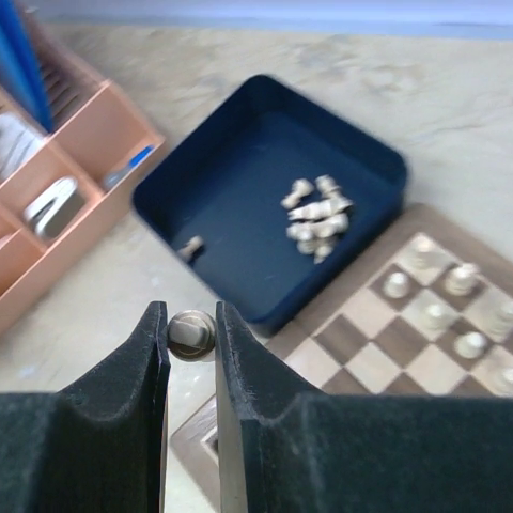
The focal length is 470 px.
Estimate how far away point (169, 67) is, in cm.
56.6
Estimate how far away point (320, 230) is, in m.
0.396
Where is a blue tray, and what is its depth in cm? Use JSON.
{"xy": [269, 141], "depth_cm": 47.6}
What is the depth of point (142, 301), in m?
0.457
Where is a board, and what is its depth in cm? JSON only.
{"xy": [357, 342], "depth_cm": 35.5}
